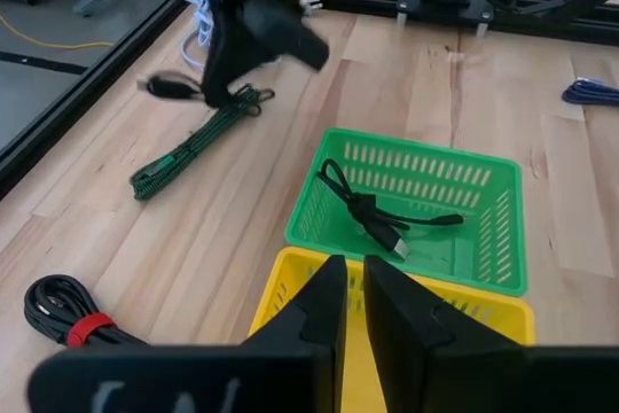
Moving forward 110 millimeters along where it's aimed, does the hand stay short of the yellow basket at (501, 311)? No.
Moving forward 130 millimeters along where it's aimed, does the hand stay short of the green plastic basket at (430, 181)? Yes.
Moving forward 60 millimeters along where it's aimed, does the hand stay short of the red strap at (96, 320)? Yes.
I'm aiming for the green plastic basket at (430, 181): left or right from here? Right.
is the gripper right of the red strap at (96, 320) Yes.
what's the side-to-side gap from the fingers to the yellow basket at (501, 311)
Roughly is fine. 10 centimeters right.
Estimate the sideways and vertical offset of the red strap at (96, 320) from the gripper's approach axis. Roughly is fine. 16 centimeters left, 10 centimeters down.
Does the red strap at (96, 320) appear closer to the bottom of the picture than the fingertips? Yes.
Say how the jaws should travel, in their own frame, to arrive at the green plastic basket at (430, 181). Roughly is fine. 8 centimeters right, 3 centimeters down, 20 centimeters forward.
